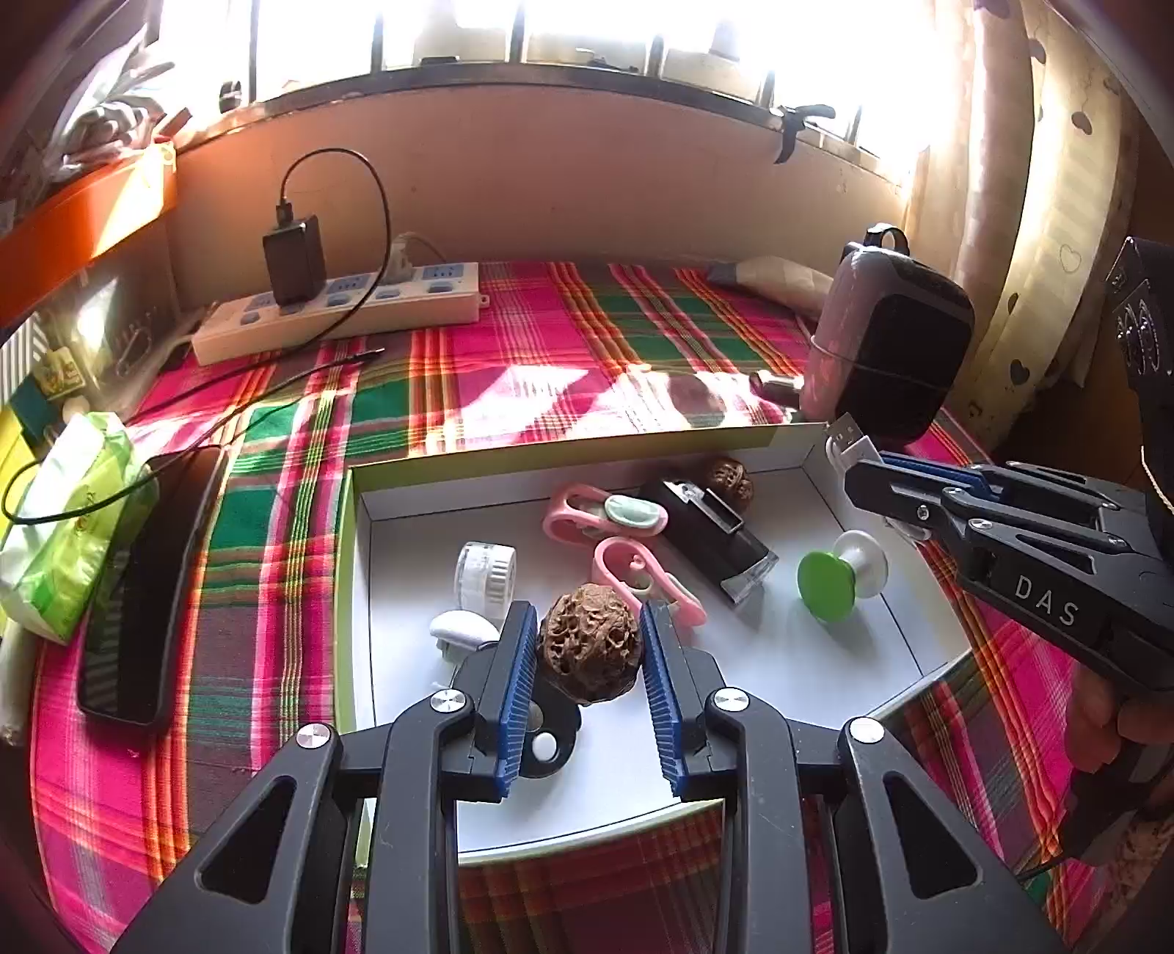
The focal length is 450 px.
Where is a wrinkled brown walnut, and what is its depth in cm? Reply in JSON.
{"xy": [593, 647], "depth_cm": 9.9}
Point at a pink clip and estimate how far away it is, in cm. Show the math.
Location: (625, 564)
Edge pixels: (597, 545), (694, 625)
Size in the image = √((694 - 597)² + (625 - 545)²) = 126 px
Real size ≈ 4.9 cm
Distance = focal length · real size / size in the image = 450 · 4.9 / 126 = 17.5 cm
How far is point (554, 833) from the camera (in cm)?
11.8
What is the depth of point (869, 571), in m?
0.172
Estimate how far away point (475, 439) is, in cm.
23.0
